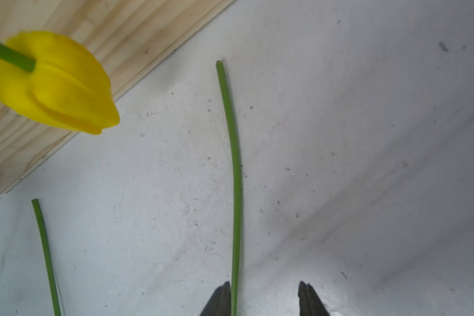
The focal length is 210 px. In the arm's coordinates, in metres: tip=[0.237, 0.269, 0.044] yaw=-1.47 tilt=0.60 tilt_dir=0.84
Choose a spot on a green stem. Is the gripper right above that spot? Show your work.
Green stem: at (20, 58)
Spot straight below the gripper: (287, 267)
Error right in the image ~ -0.101 m
Error up in the image ~ 0.100 m
Image right, in the arm's axes = (cos(yaw), sin(yaw)) = (cos(-1.47), sin(-1.47)) = (0.101, -0.995)
Image up, in the arm's axes = (-sin(yaw), cos(yaw)) = (0.995, 0.101)
Move = error right * image right + error up * image up = -0.101 * (0.101, -0.995) + 0.100 * (0.995, 0.101) = (0.089, 0.111) m
Target = tip + move = (0.237, 0.269) + (0.089, 0.111) = (0.326, 0.380) m
Distance to move = sqrt(0.089**2 + 0.111**2) = 0.142 m
Lined up (within 0.02 m)? 0.142 >= 0.02, so no
